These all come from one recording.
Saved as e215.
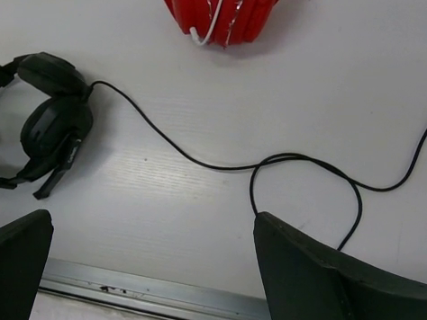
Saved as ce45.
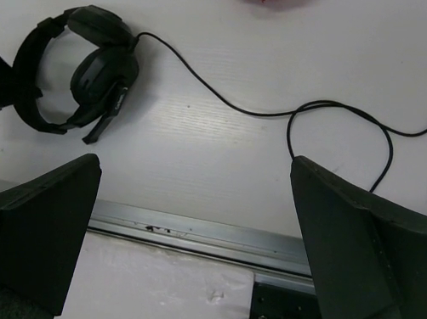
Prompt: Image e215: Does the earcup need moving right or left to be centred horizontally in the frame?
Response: right

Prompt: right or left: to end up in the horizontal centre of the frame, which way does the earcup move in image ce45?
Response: right

